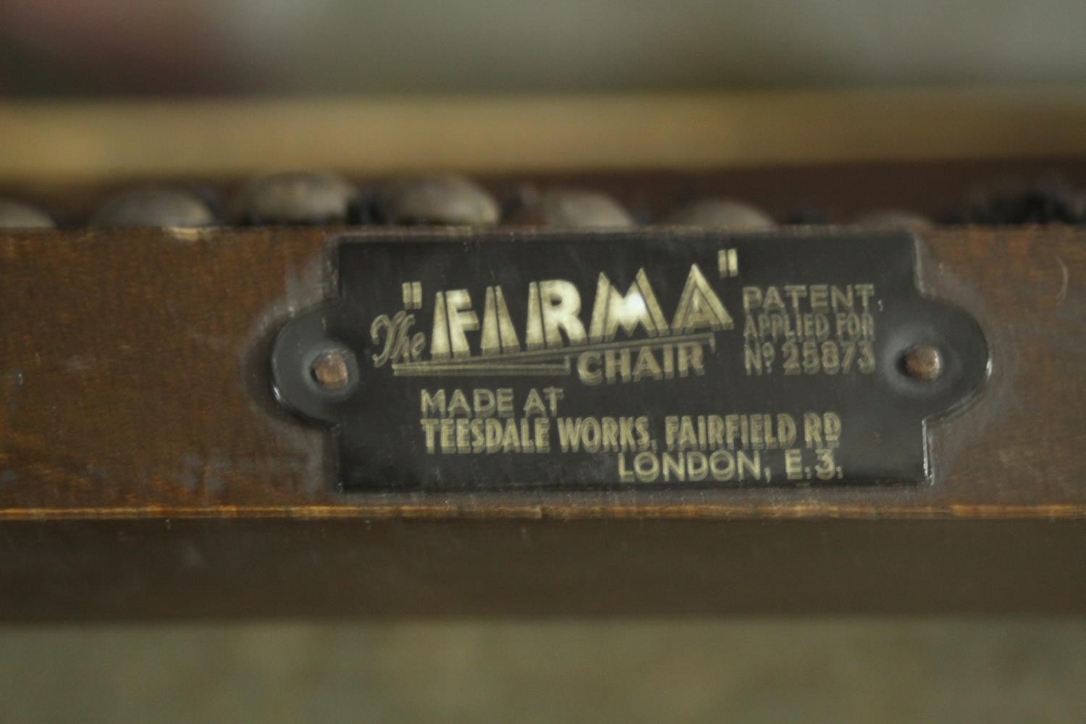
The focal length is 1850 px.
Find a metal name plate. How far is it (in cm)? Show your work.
Position in the image: (630, 360)
Edges: (271, 360), (983, 360)
Size in the image = 983 − 271 = 712 px
Real size ≈ 5.1 cm
Distance from the camera = focal length × real size ÷ size in the image = 1850 × 5.1 ÷ 712 = 13.3 cm
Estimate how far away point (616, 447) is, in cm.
13.2
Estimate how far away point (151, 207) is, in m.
0.14
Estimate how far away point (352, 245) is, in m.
0.14
